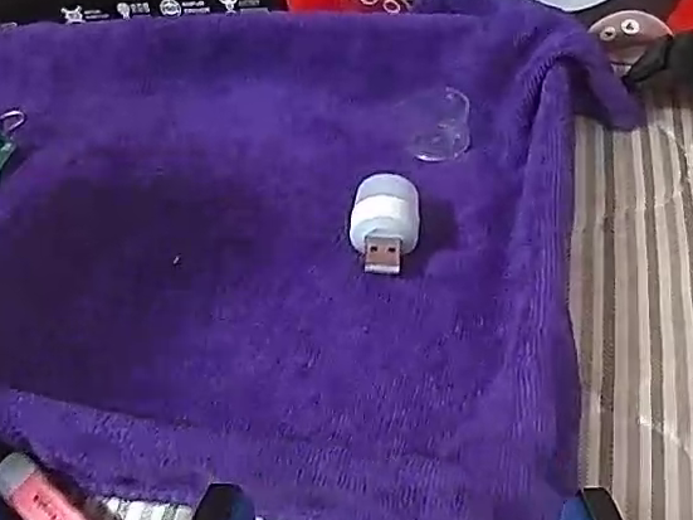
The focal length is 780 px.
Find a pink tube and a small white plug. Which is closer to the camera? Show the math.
Pink tube: pixel (32, 495), depth ≈ 21.2 cm
Small white plug: pixel (389, 205), depth ≈ 25.7 cm
Compare the depths: 21.2 < 25.7
Closer: pink tube
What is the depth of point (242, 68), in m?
0.33
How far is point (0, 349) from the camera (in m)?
0.26
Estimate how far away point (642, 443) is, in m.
0.23
